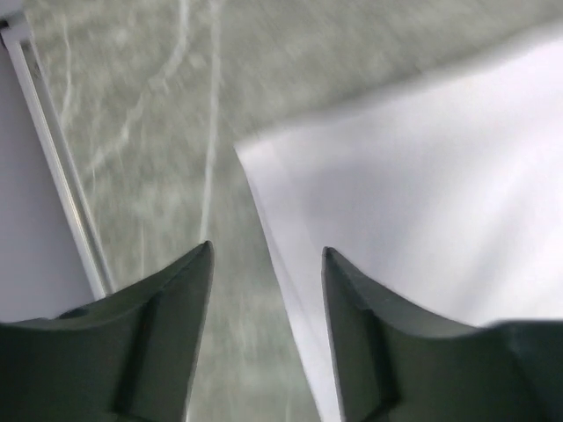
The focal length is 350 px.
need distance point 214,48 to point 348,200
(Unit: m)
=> 0.120 metres
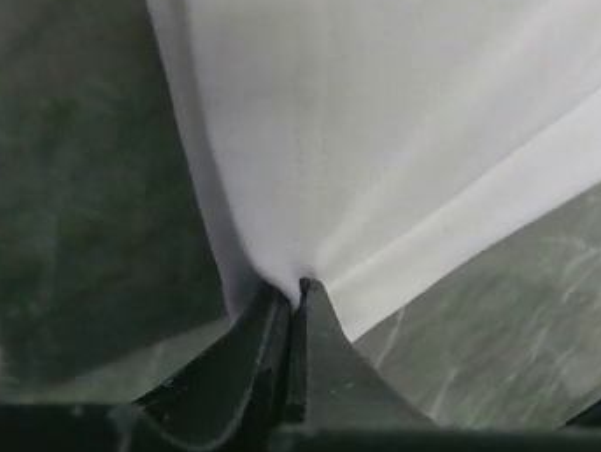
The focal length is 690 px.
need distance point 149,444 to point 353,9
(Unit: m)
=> 0.097 metres
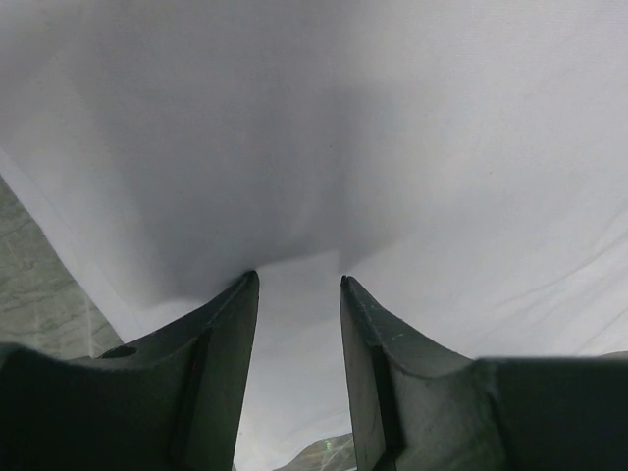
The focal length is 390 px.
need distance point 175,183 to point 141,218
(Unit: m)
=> 0.017 metres
